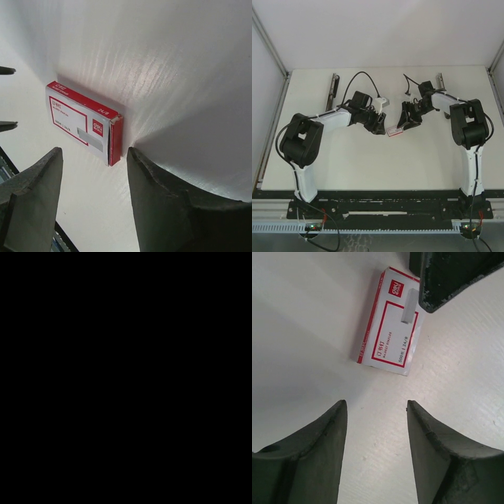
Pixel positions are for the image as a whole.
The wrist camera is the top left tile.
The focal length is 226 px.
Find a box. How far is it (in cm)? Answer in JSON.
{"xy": [94, 151], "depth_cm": 16.2}
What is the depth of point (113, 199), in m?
0.197
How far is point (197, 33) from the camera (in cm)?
8.7
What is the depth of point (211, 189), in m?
0.115
